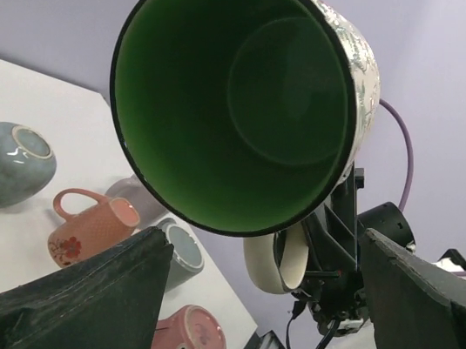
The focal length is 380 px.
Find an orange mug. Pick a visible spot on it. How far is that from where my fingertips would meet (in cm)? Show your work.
Where the fingertips would meet: at (263, 233), depth ≈ 14.9 cm
Orange mug: at (94, 230), depth ≈ 48.8 cm
Forward = object depth − fingertip depth = 48.8 − 14.9 = 33.9 cm
Right of the fingertips ≈ -23.0 cm
Down from the fingertips ≈ 3.4 cm
Distance = √(forward² + right² + down²) = √(33.9² + (-23.0)² + 3.4²) = 41.1 cm
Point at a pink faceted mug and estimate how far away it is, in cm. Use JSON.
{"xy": [189, 341], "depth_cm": 43.6}
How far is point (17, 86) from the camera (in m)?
0.660
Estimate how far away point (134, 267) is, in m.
0.113
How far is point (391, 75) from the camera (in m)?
0.884
